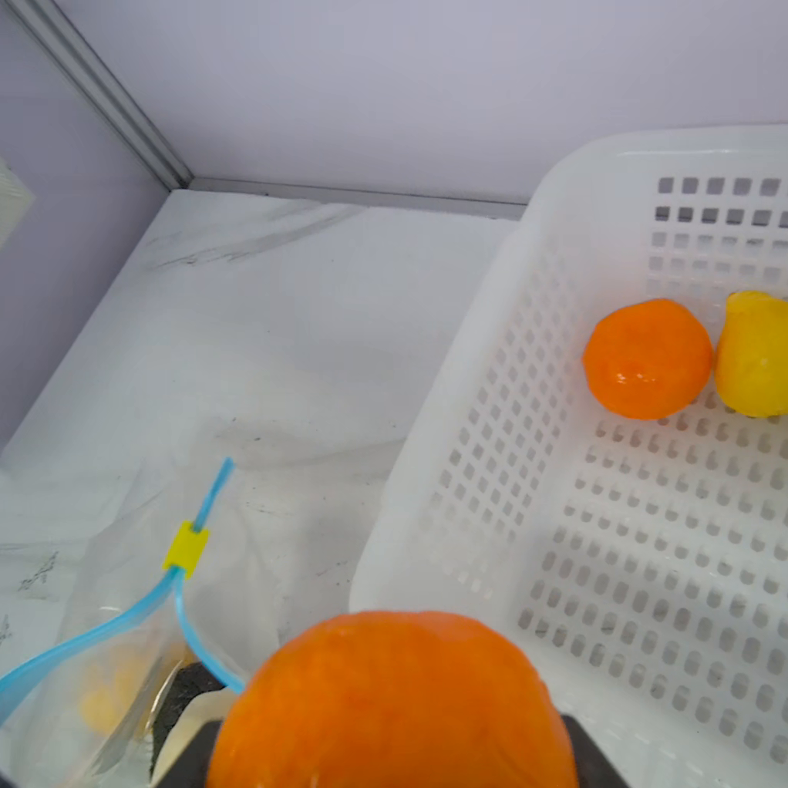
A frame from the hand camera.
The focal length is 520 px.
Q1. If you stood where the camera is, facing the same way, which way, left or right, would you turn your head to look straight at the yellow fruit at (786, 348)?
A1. Right.

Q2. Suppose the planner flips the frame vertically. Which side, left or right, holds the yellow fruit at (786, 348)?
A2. Right.

